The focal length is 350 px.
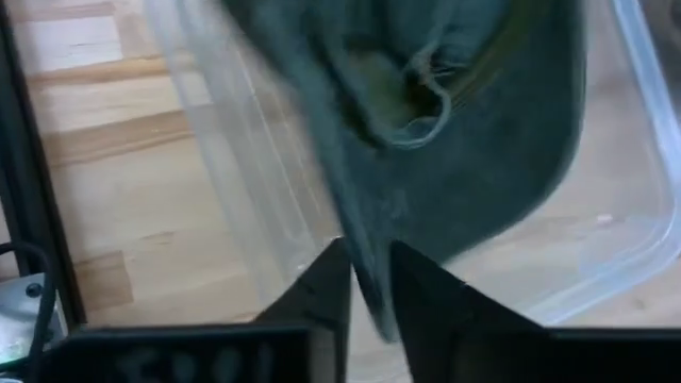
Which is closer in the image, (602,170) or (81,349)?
(81,349)

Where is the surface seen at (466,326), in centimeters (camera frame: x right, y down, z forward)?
(2.1, 2.2, 5.8)

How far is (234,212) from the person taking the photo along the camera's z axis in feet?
0.916

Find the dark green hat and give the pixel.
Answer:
[458,139]

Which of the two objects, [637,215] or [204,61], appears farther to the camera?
[637,215]

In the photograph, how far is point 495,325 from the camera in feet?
0.191

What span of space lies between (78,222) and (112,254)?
0.111 feet

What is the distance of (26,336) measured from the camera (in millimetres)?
221

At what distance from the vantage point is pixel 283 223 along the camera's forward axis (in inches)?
11.28

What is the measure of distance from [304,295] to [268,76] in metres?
0.254

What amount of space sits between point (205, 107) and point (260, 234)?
111mm

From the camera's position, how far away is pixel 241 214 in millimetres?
280

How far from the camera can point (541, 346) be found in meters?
0.038

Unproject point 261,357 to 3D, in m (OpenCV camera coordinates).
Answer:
(-0.009, 0.017, 0.036)

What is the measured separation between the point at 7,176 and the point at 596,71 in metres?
0.515

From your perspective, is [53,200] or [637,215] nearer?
[53,200]

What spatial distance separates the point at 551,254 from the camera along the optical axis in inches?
13.19

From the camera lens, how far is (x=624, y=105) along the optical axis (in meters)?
0.356
